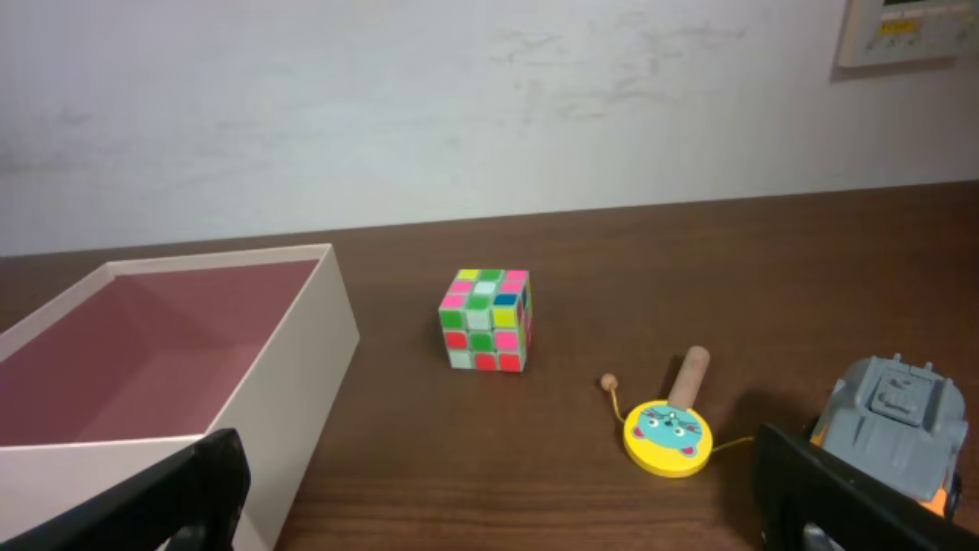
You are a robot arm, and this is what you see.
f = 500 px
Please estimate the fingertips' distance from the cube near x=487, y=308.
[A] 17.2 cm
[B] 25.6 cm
B
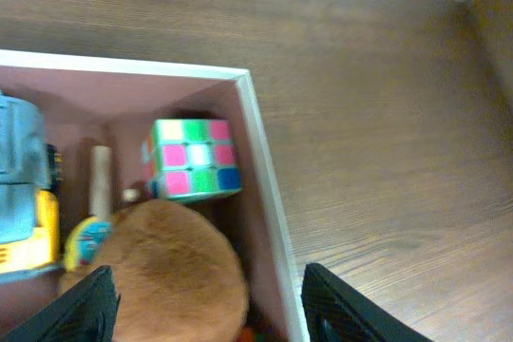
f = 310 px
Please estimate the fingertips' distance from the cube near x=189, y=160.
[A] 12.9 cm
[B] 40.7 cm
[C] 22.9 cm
A
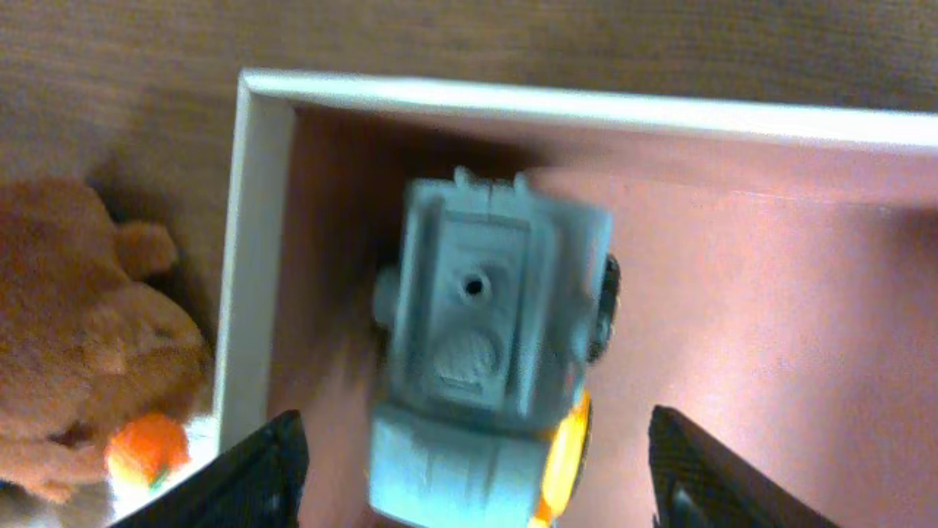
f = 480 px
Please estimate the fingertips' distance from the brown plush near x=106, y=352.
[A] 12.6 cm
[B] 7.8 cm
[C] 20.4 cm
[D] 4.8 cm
A
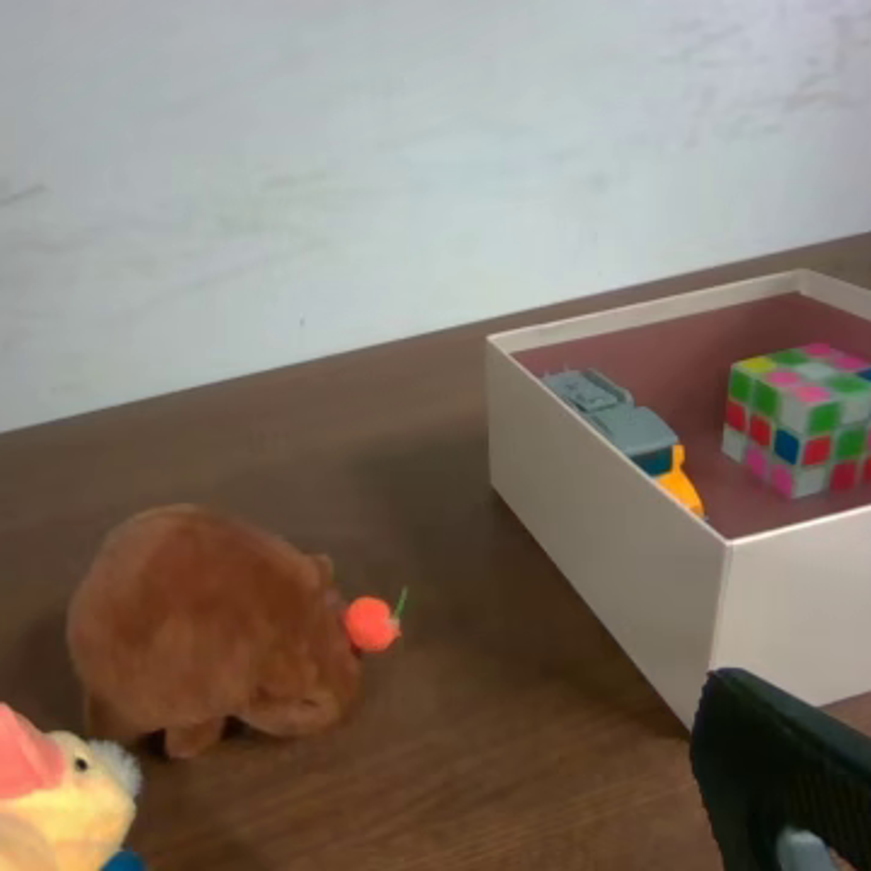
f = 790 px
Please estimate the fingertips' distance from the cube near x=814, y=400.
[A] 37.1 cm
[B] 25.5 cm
A
